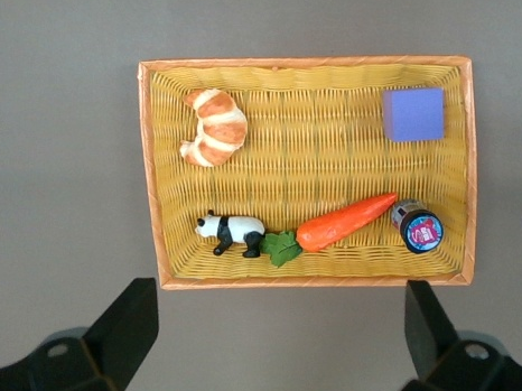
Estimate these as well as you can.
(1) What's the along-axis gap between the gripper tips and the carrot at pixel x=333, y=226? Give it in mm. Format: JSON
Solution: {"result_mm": 397}
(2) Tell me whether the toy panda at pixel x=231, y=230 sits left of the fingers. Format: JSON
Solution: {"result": true}
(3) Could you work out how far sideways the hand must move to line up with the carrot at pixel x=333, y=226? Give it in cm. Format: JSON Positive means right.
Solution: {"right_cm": 4.2}
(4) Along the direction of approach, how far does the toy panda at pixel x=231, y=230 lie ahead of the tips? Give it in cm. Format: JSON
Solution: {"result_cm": 40.1}
